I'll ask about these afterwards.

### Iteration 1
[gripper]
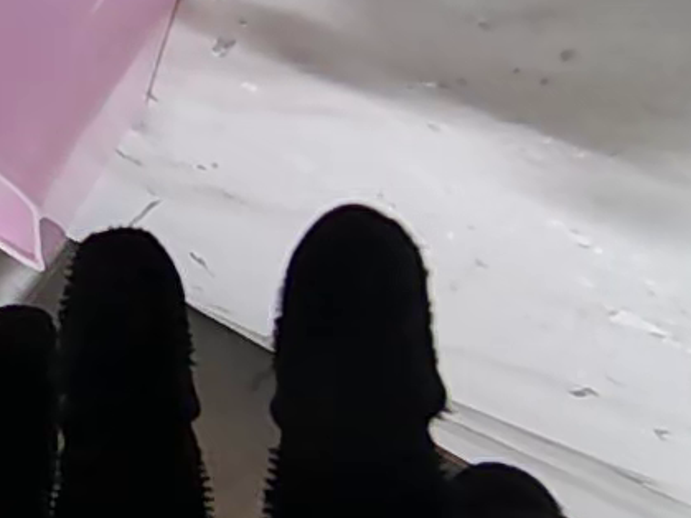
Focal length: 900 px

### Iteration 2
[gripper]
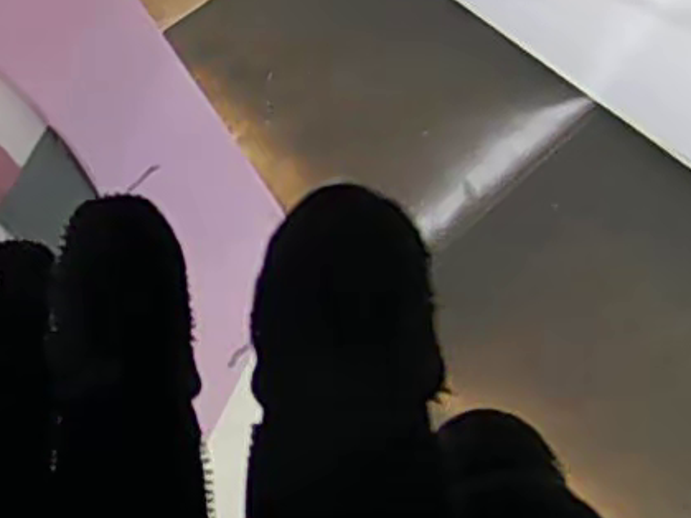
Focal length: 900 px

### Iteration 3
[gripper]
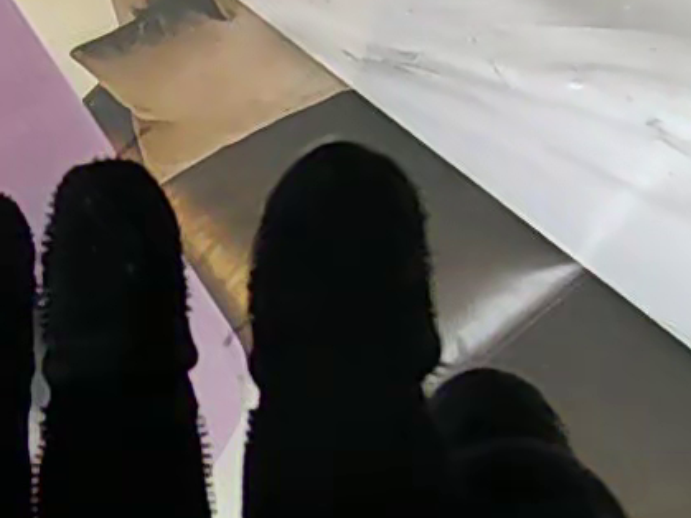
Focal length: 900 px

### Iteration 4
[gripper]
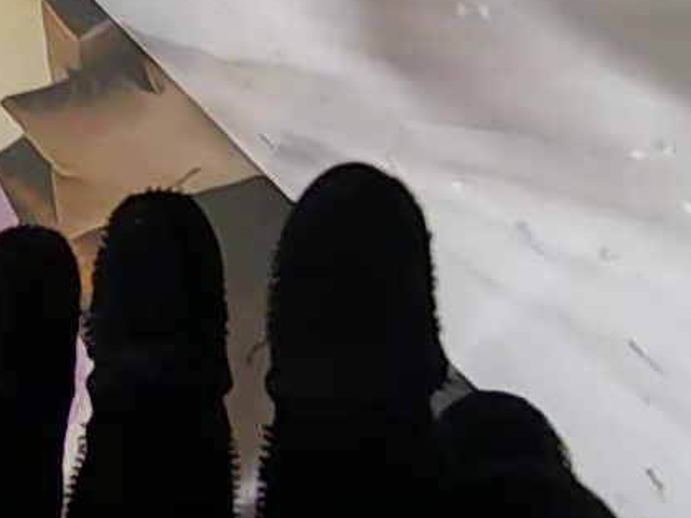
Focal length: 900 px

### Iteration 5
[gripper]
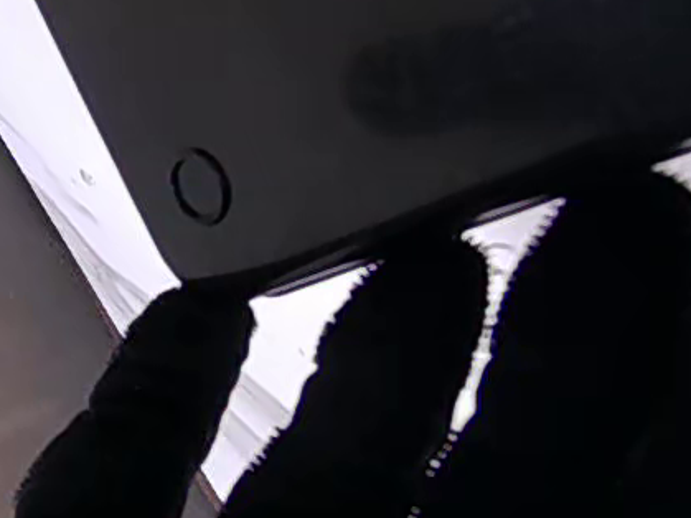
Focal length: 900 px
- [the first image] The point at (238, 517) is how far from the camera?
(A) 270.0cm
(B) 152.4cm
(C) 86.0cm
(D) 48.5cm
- (D) 48.5cm
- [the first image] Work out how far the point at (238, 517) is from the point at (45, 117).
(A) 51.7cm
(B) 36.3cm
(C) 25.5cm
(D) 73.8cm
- (B) 36.3cm
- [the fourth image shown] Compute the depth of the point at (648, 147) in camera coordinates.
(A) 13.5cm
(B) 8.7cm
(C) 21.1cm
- (C) 21.1cm
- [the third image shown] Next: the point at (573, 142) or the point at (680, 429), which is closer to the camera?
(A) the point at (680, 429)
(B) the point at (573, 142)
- (B) the point at (573, 142)
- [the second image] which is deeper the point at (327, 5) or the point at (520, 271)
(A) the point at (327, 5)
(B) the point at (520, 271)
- (A) the point at (327, 5)
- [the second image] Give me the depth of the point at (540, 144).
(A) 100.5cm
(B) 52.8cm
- (B) 52.8cm
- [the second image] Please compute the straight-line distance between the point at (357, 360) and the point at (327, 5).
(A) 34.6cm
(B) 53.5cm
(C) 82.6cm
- (B) 53.5cm
